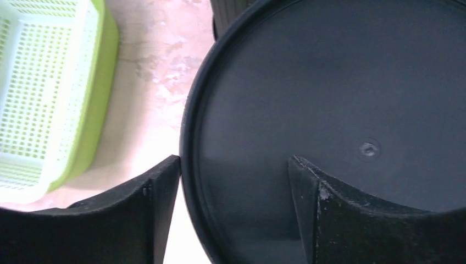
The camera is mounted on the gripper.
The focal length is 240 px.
claw tip to the green perforated basket located at (99, 82) distance ... 33 cm
